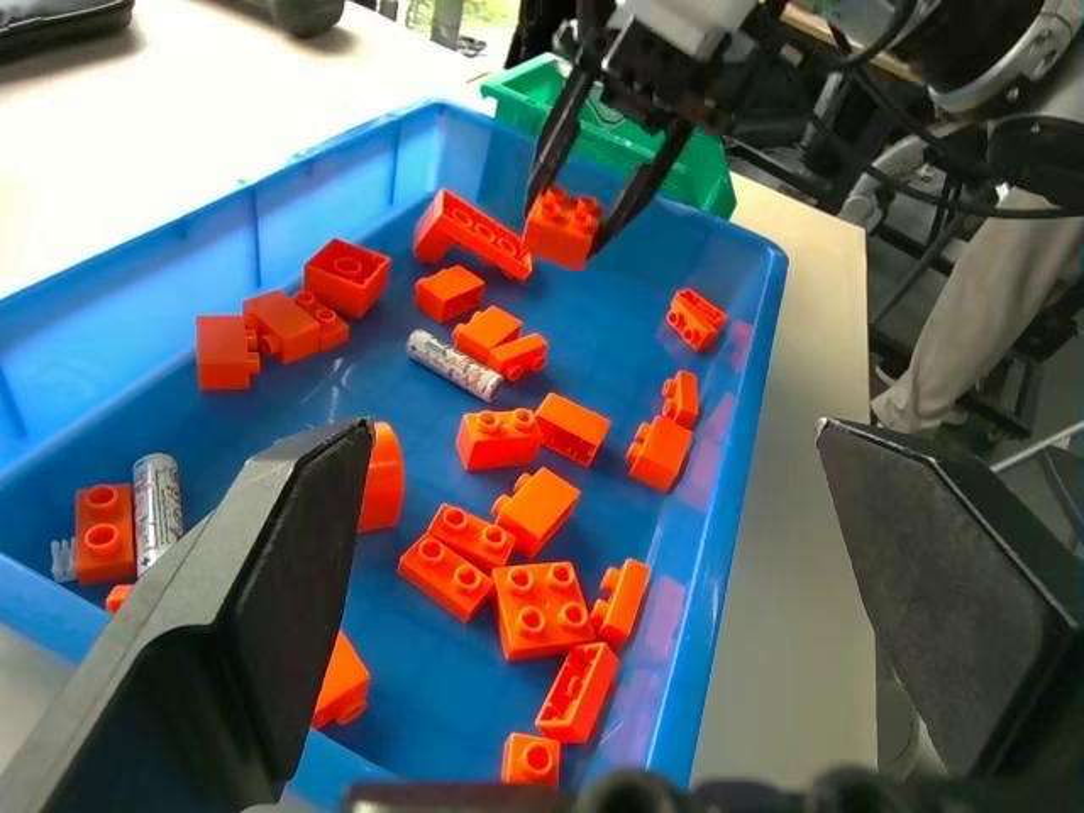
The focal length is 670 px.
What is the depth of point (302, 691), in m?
0.07
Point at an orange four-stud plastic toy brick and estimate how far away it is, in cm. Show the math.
Location: (563, 221)
Edge pixels: (551, 260), (571, 195)
Size in pixels = √((571 − 551)² + (260 − 195)²) = 68 px
Real size ≈ 3.4 cm
Depth = focal length × real size ÷ size in pixels = 670 × 3.4 ÷ 68 = 33.5 cm
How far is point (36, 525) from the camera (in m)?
0.20
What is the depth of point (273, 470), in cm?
7.6
